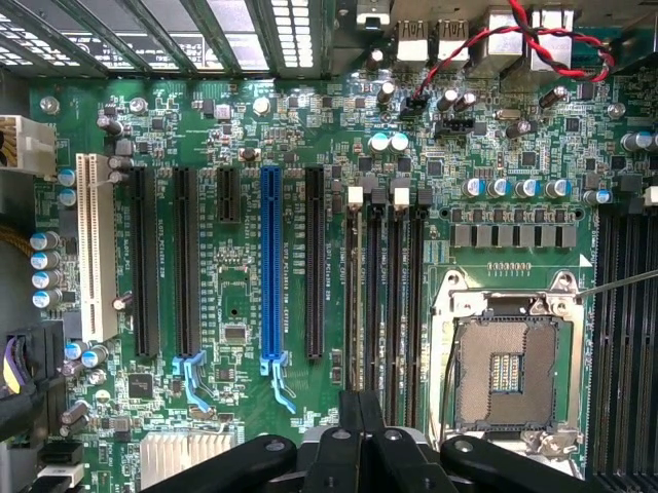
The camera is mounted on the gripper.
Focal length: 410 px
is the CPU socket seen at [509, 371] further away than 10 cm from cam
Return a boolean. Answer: true
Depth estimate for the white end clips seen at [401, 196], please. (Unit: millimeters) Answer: 178 mm
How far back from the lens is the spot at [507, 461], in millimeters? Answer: 87 mm
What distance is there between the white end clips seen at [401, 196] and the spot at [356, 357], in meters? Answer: 0.082 m
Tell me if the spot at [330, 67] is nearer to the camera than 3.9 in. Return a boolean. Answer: false
